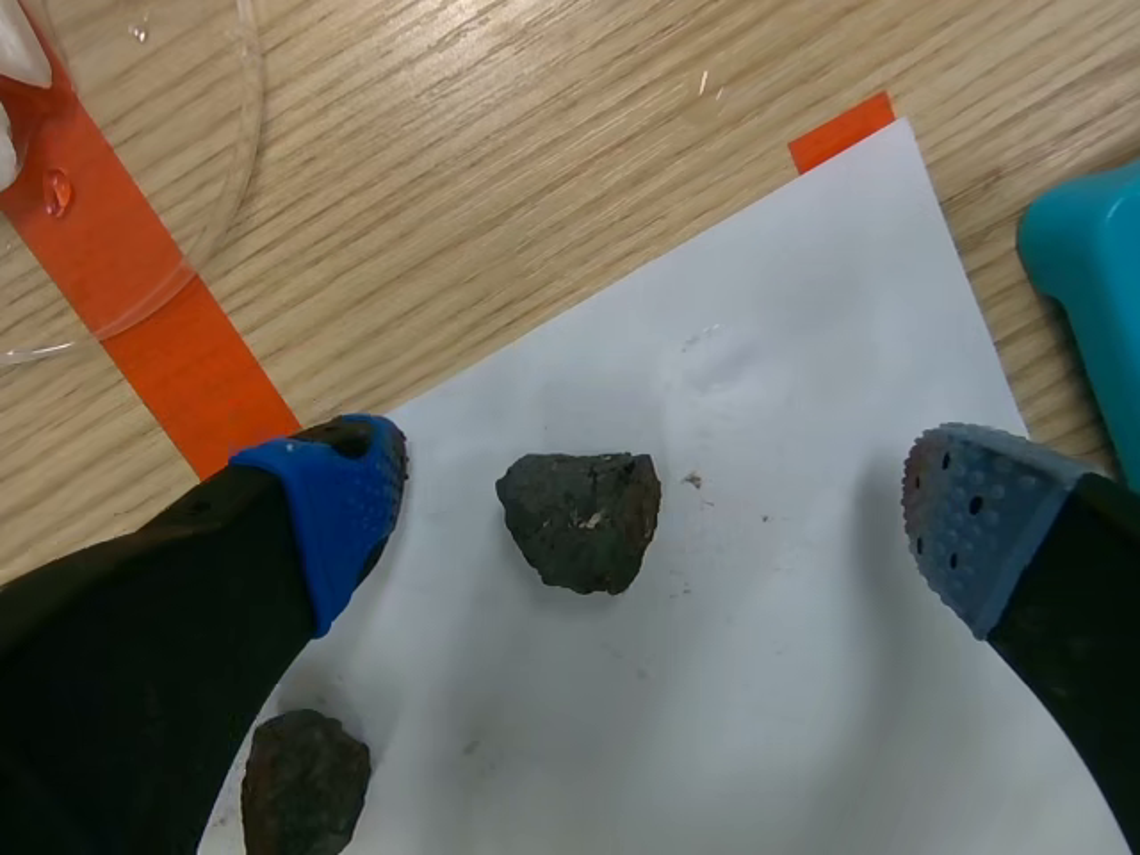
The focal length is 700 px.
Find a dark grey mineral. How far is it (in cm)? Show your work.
Position in the image: (579, 517)
Edges: (506, 523), (656, 523)
Span in pixels = 656 - 506 = 150 px
Physical span: about 2.5 cm
Depth = focal length * physical span / span in pixels = 700 * 2.5 / 150 = 11.7 cm
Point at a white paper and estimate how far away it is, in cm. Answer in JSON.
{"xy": [811, 341], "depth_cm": 12.4}
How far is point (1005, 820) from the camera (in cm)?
15.1
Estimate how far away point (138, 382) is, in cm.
11.4
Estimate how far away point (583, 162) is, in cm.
11.5
